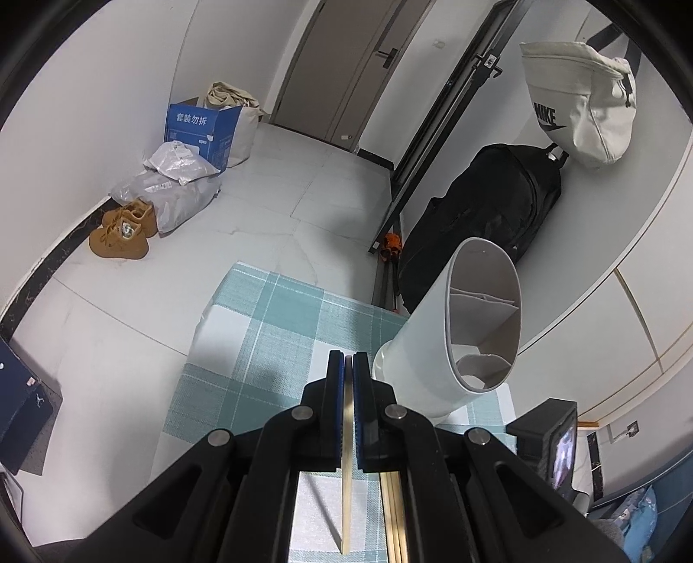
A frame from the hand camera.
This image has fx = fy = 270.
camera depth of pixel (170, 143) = 82.2 centimeters
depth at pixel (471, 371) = 20.8 centimeters
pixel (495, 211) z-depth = 40.7 centimeters
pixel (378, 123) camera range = 198.5 centimeters
